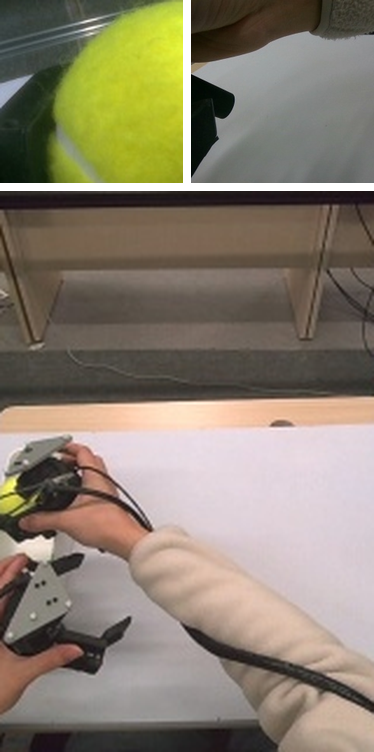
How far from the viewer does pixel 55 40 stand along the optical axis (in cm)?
126.3

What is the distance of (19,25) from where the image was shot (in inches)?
51.94

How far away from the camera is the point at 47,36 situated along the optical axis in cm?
127.5

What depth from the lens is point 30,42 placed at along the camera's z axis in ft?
4.166

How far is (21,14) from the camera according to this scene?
134.9cm
